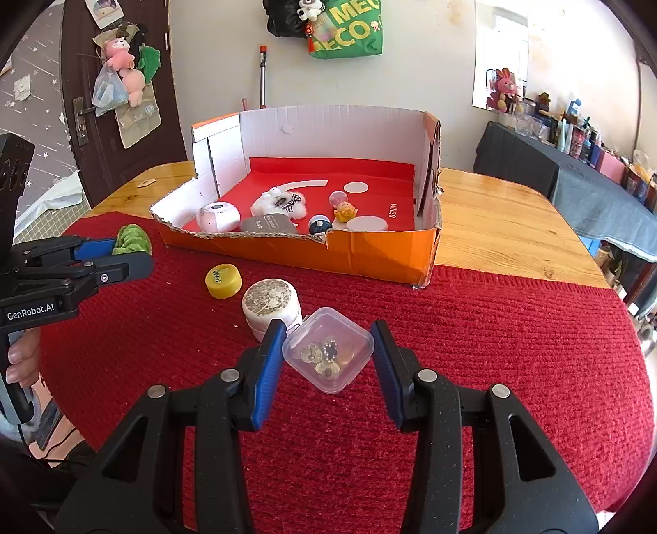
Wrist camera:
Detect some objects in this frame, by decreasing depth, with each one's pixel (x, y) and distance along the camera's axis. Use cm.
pink plush toy: [504, 94], 76.0 cm
orange cardboard box: [228, 150], 32.8 cm
white plush toy: [291, 204], 26.7 cm
yellow flower toy: [345, 211], 24.6 cm
white cylindrical container: [219, 217], 22.9 cm
white cylindrical container: [363, 223], 22.6 cm
dark blue ball: [320, 226], 21.9 cm
yellow bottle cap: [223, 281], 18.5 cm
white cylindrical container: [266, 300], 14.6 cm

